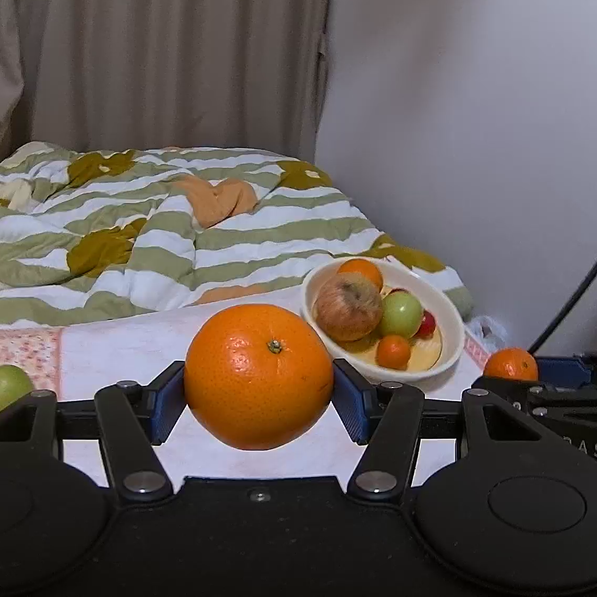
i wonder if the orange seen at (x=259, y=376) is wider than 100 millimetres
Answer: No
So how far away from us is the orange seen at (x=259, y=376) in this picture, in mm? Just the number.
Answer: 123
I'd like the distance from the camera to the green apple seen at (x=7, y=387). Measure in mm. Just the number.
Answer: 270
